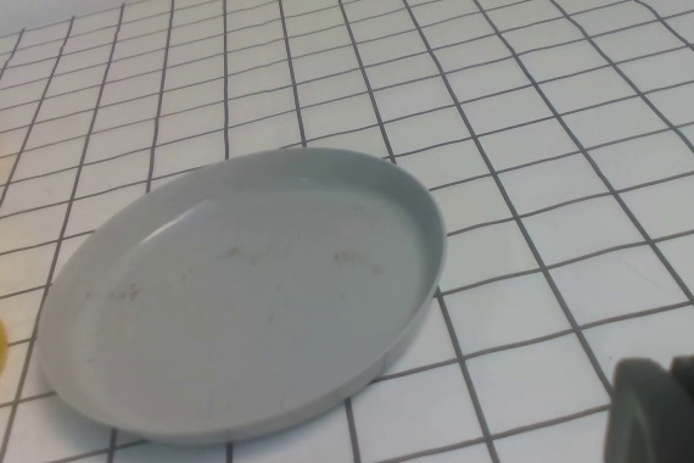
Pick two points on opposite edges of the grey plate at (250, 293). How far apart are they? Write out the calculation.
True size ≈ 18.8 cm
Edge pixels: (48, 377), (441, 219)
Size in the image = √((441 − 48)² + (377 − 219)²) = 424 px
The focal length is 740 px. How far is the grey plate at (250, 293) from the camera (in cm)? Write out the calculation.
Depth = focal length × true size / size in the image = 740 × 18.8 / 424 = 32.8 cm
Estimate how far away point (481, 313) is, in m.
0.32
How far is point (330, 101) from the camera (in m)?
0.48
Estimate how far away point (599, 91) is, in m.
0.43
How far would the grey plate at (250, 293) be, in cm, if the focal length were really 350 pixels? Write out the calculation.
Depth = focal length × true size / size in the image = 350 × 18.8 / 424 = 15.5 cm
